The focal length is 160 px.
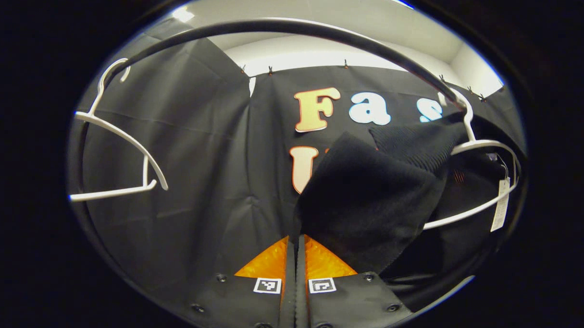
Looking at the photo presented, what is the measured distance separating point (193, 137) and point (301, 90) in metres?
0.711

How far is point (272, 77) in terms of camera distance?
98.4cm

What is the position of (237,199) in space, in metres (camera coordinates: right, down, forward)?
(-0.306, 0.220, 0.797)

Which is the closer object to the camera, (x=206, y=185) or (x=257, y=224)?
(x=206, y=185)

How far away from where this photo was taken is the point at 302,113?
0.842 metres

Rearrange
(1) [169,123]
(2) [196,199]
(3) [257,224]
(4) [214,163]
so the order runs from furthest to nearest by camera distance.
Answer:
(3) [257,224] > (4) [214,163] > (2) [196,199] > (1) [169,123]

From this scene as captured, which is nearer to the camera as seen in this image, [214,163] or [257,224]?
[214,163]

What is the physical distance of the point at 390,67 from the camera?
2.503ft

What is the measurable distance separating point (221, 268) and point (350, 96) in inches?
51.80

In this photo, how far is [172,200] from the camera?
0.443 metres

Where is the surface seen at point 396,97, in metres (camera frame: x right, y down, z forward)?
(0.609, -0.452, 0.668)

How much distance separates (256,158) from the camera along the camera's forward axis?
2.951 feet

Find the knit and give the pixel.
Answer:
(368, 208)

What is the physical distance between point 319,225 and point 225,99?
0.892m

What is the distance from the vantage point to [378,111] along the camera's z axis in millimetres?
688

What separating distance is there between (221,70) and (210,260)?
1209mm

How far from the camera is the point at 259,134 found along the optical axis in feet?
3.020

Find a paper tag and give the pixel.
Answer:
[498, 208]

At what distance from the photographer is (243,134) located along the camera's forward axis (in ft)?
2.962
